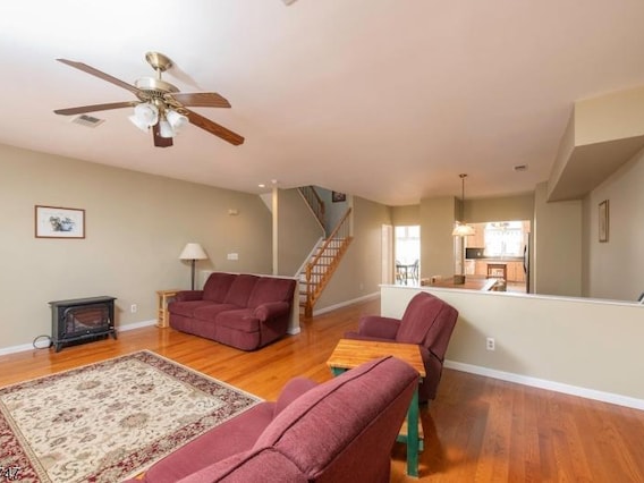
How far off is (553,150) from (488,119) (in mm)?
1512

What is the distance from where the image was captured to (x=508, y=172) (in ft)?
15.6

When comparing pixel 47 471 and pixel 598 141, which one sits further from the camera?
pixel 598 141

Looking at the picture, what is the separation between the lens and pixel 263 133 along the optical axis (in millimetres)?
3211

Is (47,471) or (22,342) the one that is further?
(22,342)

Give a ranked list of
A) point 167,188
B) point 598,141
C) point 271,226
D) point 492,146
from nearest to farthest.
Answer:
point 598,141
point 492,146
point 167,188
point 271,226

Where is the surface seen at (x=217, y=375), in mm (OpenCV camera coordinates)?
(-1078, 1382, 3117)

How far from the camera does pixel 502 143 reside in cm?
349

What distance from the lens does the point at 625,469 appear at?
1812 mm

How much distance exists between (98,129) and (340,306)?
5021 mm

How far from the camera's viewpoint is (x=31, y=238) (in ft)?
12.7

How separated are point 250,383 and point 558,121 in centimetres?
389

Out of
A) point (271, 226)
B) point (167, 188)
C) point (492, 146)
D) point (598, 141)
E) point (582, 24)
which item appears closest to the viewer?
point (582, 24)

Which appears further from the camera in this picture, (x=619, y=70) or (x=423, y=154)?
(x=423, y=154)

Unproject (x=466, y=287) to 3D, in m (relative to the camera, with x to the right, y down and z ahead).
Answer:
(1.89, 0.60, 3.96)

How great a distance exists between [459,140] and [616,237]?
6.72 ft

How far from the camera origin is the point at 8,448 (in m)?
1.97

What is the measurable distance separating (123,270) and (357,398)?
4.98 meters

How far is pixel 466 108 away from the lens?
8.64 feet

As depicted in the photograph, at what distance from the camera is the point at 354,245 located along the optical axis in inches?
273

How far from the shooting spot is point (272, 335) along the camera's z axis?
4.14 meters

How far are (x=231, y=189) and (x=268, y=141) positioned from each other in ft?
10.1

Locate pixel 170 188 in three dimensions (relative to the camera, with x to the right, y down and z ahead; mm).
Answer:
(-2633, -918, 5273)
